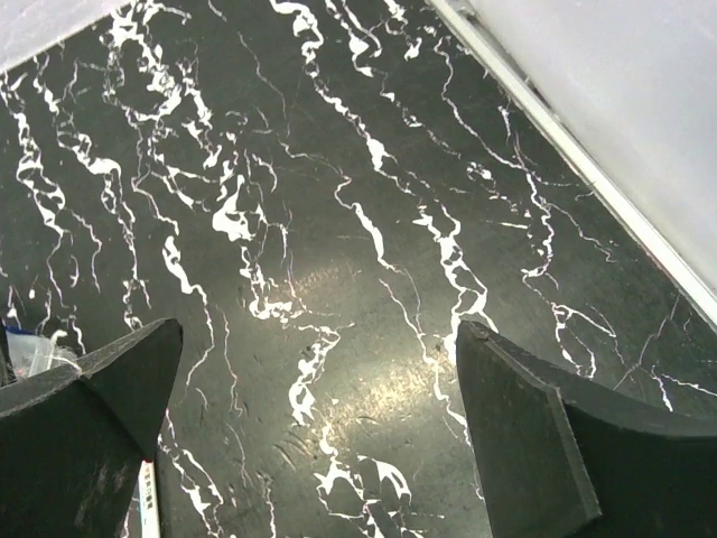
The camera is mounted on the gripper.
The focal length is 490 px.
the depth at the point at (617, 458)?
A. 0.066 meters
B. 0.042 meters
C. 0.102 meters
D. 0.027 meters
A
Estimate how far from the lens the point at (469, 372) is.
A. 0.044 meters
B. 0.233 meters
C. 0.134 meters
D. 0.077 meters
C
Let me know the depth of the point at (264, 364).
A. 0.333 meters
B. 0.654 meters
A
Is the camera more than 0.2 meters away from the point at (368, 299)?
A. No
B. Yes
B
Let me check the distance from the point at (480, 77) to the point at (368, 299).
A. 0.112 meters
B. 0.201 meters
B
